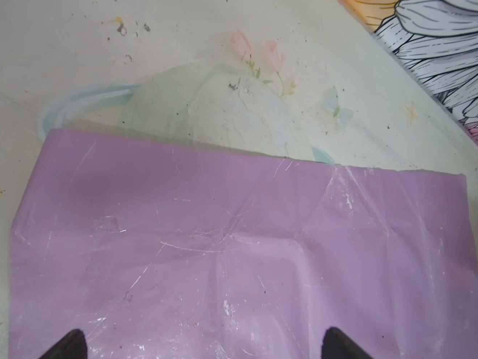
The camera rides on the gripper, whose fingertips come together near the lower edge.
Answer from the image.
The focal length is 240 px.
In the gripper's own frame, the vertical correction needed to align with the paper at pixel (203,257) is 30 mm down.
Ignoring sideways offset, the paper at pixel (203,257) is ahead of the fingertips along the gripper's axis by 90 mm.
